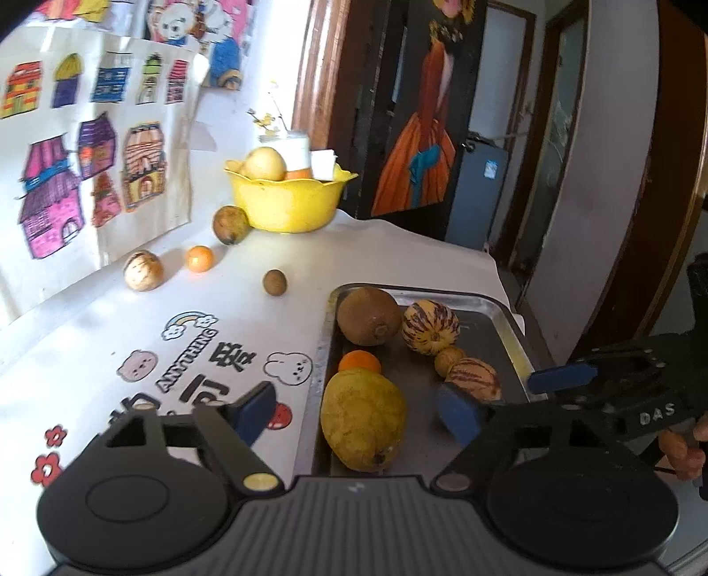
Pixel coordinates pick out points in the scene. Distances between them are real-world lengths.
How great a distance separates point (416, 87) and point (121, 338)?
0.988 m

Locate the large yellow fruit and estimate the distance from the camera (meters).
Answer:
(363,421), 0.172 meters

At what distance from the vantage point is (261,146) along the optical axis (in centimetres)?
43.4

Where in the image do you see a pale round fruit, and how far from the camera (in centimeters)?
(142, 276), 29.5 centimeters

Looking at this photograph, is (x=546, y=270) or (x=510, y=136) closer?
(x=546, y=270)

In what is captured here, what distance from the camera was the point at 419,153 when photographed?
1016mm

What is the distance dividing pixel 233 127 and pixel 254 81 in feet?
0.341

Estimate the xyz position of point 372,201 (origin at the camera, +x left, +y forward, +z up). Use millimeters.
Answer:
(-45, 920, 308)

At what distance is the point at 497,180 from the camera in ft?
5.728

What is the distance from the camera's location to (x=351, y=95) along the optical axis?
62.0cm

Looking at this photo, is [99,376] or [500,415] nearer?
[500,415]

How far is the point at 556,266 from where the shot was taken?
132.0 cm

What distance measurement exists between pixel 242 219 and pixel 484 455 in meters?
0.456

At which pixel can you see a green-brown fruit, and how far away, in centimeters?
[230, 224], 42.7 centimeters

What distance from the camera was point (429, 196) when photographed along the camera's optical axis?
4.043ft

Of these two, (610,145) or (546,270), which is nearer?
(610,145)

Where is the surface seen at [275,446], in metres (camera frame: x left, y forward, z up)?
(0.053, 0.196, -0.090)

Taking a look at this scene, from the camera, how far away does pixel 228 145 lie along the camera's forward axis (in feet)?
1.562

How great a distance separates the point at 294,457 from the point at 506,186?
2469 millimetres

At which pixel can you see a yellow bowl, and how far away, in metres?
[287, 199], 0.438 metres

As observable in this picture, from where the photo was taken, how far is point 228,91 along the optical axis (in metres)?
0.419
